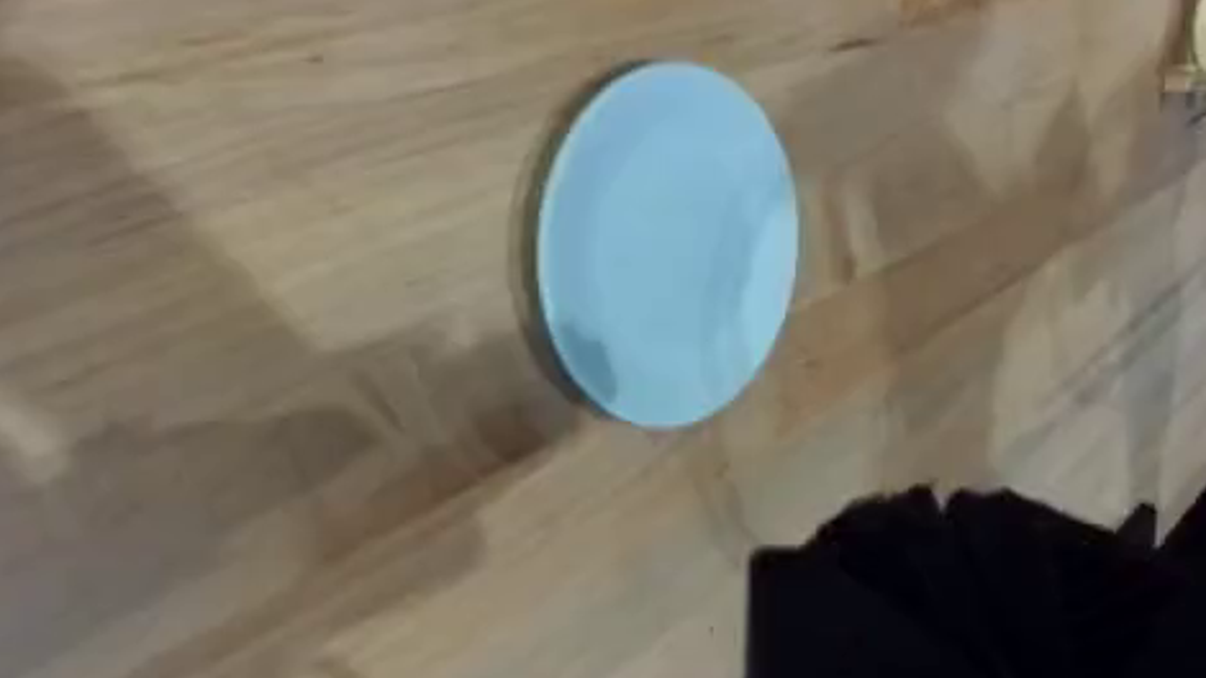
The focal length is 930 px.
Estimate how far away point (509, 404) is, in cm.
27.5
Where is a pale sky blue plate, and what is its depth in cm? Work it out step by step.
Location: (668, 201)
Endpoints: (655, 427), (679, 63)
Size in the image = √((679 − 655)² + (427 − 63)²) = 365 px
True size ≈ 11.4 cm
Distance = focal length × true size / size in the image = 930 × 11.4 / 365 = 29.0 cm
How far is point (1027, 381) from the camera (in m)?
0.530
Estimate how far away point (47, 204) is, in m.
0.186
